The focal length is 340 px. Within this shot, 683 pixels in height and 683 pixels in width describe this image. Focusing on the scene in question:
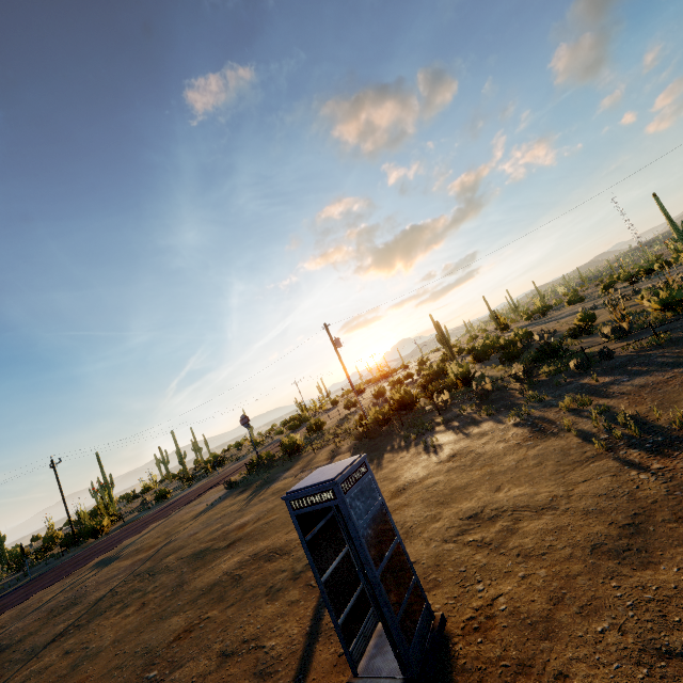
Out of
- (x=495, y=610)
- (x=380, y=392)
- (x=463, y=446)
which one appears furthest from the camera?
(x=380, y=392)

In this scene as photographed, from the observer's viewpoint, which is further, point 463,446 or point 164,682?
point 463,446

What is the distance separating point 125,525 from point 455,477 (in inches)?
1343

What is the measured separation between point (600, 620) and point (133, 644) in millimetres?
10542

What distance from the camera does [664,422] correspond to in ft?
26.7

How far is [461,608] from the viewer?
5.24 metres

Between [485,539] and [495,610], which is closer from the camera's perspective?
[495,610]

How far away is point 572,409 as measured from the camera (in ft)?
38.1

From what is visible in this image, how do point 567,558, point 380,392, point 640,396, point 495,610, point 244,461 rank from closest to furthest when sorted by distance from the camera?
point 495,610
point 567,558
point 640,396
point 244,461
point 380,392

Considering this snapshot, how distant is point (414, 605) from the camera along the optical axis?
190 inches

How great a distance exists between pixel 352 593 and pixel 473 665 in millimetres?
1799

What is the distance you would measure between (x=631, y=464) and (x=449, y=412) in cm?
1257

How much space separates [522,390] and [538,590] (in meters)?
12.2

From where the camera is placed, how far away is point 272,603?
7.75 meters

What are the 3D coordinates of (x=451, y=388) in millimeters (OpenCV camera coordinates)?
(8066, 3468, 24938)

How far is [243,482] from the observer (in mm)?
25250

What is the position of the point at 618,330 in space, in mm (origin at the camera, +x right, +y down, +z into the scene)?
(15649, -633, 19297)

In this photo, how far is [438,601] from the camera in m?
5.60

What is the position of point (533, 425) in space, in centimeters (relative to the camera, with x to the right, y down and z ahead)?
(651, 285, 1161)

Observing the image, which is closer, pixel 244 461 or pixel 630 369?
pixel 630 369

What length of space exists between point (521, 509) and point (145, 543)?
67.8 feet

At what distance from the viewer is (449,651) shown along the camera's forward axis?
4.55 m

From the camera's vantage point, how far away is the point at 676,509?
5.32 metres
